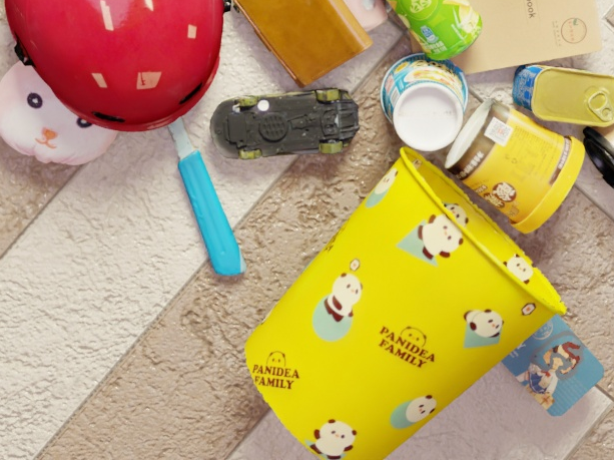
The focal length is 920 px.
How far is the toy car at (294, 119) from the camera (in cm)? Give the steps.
Endpoints: (211, 128), (359, 119)
Physical span ≈ 15.8 cm
Span in pixels = √((359 − 211)² + (128 − 119)²) = 148 px
Depth = focal length × physical span ÷ span in pixels = 920 × 15.8 ÷ 148 = 98.2 cm
